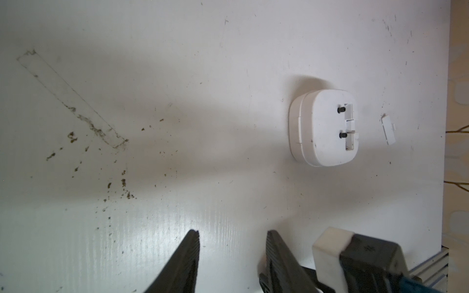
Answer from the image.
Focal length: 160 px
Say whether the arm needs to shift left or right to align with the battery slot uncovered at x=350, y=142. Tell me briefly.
Right!
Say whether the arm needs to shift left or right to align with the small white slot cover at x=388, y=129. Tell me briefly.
Right!
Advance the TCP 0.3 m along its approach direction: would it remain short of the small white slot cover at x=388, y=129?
No.
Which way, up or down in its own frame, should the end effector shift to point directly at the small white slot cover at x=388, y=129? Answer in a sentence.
The gripper should go down.
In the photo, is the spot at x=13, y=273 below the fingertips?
Yes.
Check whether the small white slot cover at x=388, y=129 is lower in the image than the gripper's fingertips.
No.
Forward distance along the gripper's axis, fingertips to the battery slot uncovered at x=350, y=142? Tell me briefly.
0.133 m from the fingertips.
